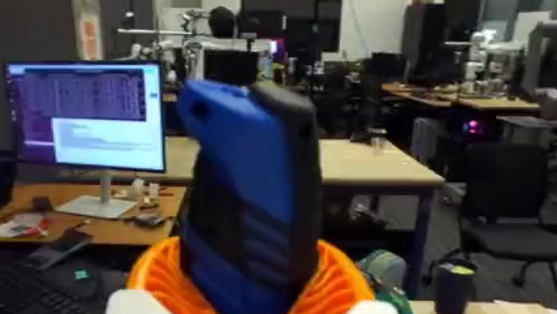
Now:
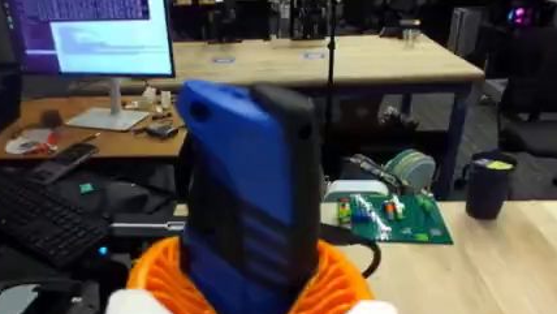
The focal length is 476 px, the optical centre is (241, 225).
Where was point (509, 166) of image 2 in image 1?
[471, 271]
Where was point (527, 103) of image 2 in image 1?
[484, 207]
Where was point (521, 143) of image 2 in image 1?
[481, 244]
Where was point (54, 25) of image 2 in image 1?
[55, 120]
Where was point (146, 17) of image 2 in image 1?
[143, 118]
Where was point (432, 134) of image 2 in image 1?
[400, 233]
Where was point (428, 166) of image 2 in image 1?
[399, 266]
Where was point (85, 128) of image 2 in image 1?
[75, 214]
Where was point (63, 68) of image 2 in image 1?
[58, 159]
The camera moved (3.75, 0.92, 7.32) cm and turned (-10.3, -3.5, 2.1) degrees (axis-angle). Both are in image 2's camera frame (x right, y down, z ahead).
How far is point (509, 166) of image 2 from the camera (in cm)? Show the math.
In image 1: (471, 271)
Lens distortion: small
Without the rotation = (471, 271) rotated by (10.3, 3.5, -2.1) degrees = (508, 176)
Disparity in y = 176 - 166 = 10 px
Pixels from centre = 176 - 225 = -49 px
Depth = (focal length * move down - pixels from centre * move ahead) / disparity = (476 * 0.92 - (-49) * 7.32) / 10 = (437.92 - (-358.68)) / 10 = 796.6 / 10 = 79.7 cm
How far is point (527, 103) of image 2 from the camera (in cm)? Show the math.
In image 1: (484, 207)
Lens distortion: small
Without the rotation = (484, 207) rotated by (10.3, 3.5, -2.1) degrees = (526, 107)
Disparity in y = 107 - 103 = 4 px, too small to triangulate
Estimated depth: about 233.6 cm
